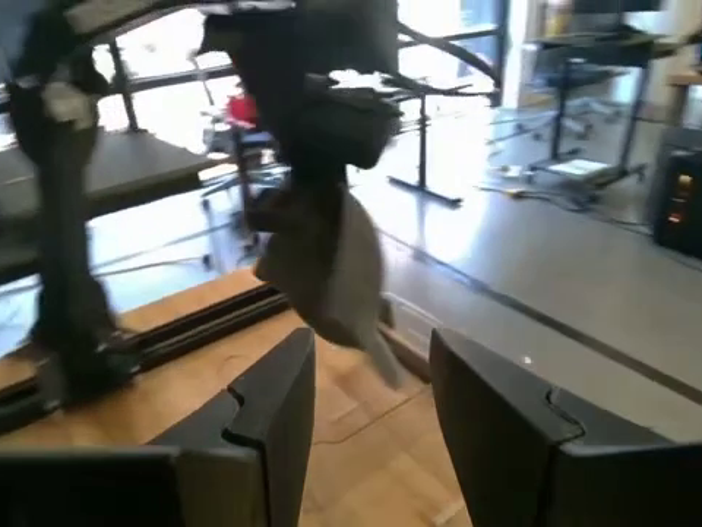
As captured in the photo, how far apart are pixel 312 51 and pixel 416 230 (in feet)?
9.124

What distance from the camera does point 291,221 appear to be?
0.384m

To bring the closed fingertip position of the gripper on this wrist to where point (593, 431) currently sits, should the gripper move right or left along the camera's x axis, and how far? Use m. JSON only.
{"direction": "right", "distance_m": 0.025}

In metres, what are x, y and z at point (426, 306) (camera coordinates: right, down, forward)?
(0.365, 0.210, 2.328)

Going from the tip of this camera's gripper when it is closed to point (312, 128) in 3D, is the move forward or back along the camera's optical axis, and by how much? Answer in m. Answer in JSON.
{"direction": "forward", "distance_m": 0.277}

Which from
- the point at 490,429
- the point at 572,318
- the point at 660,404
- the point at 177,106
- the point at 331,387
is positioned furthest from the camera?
the point at 177,106

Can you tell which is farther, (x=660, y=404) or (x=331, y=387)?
(x=660, y=404)

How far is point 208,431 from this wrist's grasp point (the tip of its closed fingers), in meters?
0.056

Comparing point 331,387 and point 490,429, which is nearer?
point 490,429

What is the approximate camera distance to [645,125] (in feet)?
11.269

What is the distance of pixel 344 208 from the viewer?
391 millimetres

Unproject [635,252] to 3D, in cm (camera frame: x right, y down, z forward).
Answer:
(156.4, -6.1, 264.6)

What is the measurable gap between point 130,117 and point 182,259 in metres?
1.458

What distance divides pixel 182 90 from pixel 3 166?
8.101 ft

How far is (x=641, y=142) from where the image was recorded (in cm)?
355.5

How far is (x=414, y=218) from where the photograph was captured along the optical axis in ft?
10.621

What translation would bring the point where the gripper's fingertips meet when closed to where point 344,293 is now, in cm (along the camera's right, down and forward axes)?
(-1.3, 0.6, 28.2)

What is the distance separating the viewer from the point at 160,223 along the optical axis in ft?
11.031

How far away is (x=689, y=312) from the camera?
214.6 cm

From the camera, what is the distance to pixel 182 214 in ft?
11.380

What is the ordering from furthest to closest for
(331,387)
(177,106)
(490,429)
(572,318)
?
(177,106) > (572,318) > (331,387) > (490,429)

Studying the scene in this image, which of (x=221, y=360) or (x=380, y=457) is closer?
(x=380, y=457)

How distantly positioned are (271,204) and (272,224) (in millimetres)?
18

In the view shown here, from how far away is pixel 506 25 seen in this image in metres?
5.017

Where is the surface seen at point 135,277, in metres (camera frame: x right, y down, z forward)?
(-1.263, 0.081, 2.720)

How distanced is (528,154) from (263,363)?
14.416 feet

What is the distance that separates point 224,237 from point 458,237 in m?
1.500
